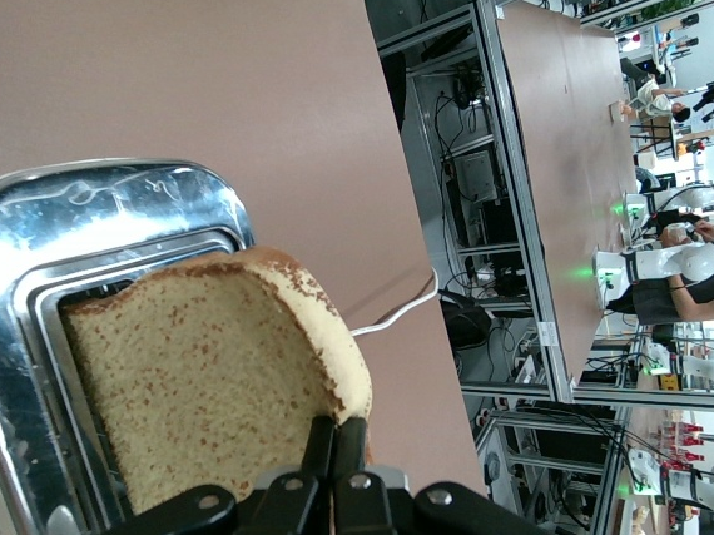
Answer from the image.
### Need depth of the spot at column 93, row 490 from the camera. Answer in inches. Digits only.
8.2

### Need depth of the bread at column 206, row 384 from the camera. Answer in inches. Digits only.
7.1

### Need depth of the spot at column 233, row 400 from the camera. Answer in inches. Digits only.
6.9

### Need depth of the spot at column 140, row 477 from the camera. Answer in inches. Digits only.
8.3

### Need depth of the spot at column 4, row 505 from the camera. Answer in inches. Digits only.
7.5

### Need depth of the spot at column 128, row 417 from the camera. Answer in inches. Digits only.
8.1

